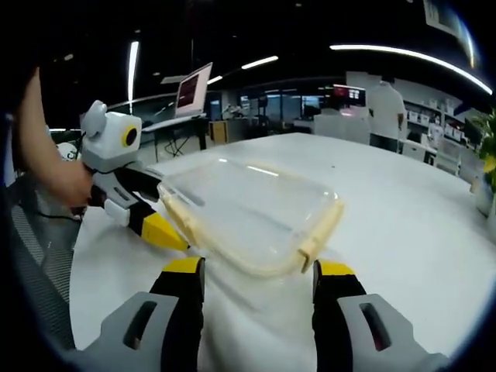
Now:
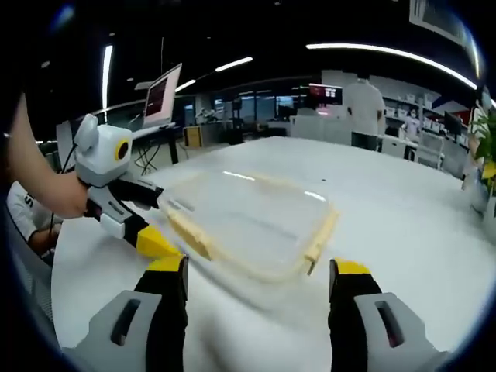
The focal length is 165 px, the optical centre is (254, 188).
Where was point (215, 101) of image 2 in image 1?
[241, 98]
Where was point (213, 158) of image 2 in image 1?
[239, 147]
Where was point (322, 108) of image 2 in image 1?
[346, 109]
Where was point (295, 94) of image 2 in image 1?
[321, 95]
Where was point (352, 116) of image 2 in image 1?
[373, 118]
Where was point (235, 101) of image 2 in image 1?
[261, 99]
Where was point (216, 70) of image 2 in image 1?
[242, 67]
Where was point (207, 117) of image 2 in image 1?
[233, 113]
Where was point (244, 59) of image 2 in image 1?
[270, 58]
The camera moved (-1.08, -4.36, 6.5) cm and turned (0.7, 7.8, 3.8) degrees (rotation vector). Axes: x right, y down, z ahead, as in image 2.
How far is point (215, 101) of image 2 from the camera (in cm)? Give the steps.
Same point in image 1: (241, 98)
Lens distortion: too large to triangulate
Estimated depth ~ 500.8 cm
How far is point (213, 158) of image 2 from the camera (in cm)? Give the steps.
Same point in image 1: (239, 147)
Lens distortion: small
Without the rotation = (239, 147) rotated by (-0.7, -7.8, -3.8) degrees = (213, 150)
Disparity in y = 150 - 158 = -8 px, too small to triangulate
Estimated depth ~ 60.2 cm
